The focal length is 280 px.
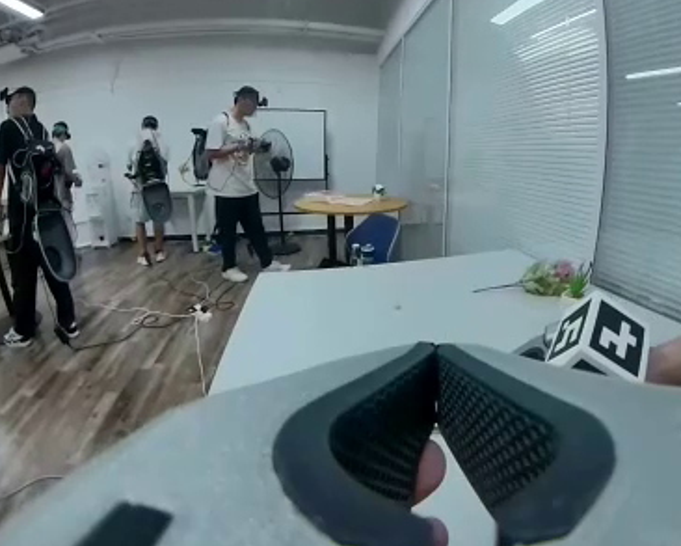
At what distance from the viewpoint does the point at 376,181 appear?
371.8 cm

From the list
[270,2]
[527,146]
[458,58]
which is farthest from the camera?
[270,2]

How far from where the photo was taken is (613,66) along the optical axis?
0.403 m

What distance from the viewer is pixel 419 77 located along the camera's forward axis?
1862mm

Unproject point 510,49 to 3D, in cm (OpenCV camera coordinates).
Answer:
(68.7, -96.9, 81.4)

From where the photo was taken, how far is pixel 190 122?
3.438 m

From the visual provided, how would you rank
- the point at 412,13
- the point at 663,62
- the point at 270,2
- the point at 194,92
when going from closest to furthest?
1. the point at 663,62
2. the point at 412,13
3. the point at 270,2
4. the point at 194,92

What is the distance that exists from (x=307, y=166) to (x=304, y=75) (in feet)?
4.188

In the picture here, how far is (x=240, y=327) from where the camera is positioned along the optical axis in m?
0.689

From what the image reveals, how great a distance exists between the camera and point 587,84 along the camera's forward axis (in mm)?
513

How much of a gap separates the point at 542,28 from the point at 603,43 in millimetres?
334

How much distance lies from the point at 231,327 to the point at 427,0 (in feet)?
9.410

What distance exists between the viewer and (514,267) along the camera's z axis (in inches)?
33.87

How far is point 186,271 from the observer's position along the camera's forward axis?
3.051m

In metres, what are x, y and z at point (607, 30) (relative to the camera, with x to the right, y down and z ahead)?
(0.734, -0.693, 0.368)

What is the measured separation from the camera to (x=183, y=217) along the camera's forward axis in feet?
12.804

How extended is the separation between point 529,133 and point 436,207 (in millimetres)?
1015

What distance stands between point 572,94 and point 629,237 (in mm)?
526

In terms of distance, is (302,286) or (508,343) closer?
(508,343)

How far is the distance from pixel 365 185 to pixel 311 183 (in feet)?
2.431

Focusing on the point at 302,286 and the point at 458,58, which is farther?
the point at 458,58

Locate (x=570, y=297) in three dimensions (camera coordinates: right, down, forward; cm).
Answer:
(55.2, 8.9, 55.2)

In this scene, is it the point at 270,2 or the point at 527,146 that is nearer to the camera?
the point at 527,146
